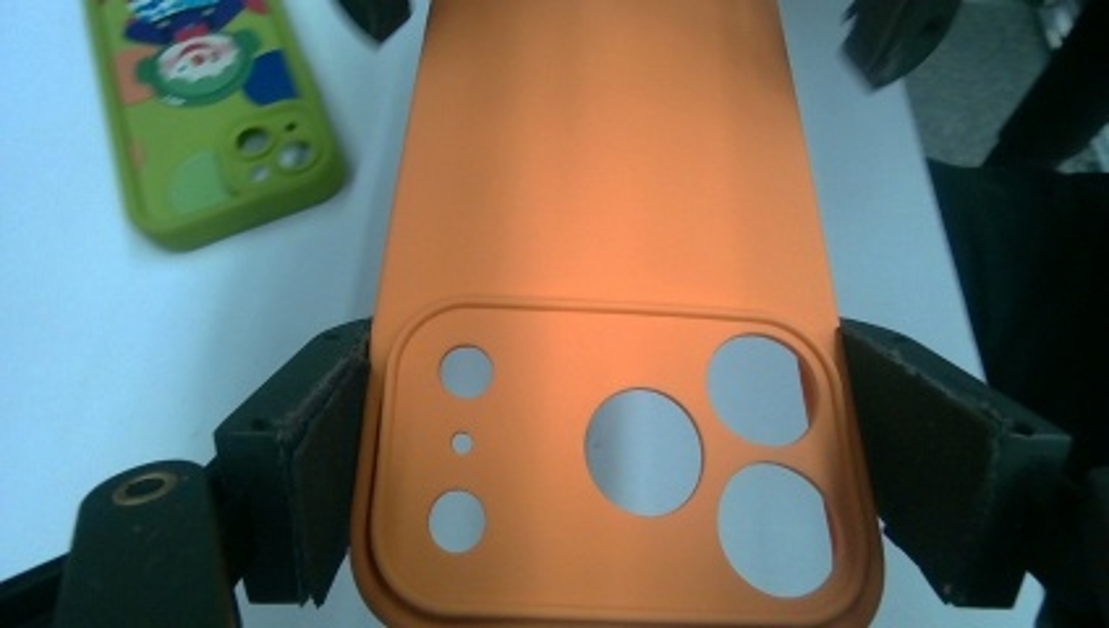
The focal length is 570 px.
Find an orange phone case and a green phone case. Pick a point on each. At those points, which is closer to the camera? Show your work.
Orange phone case: pixel (605, 239), depth: about 8.8 cm
Green phone case: pixel (228, 160), depth: about 20.4 cm
Depths: 8.8 < 20.4
Closer: orange phone case
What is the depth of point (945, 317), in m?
0.20
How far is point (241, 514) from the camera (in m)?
0.06
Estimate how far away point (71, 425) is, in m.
0.18
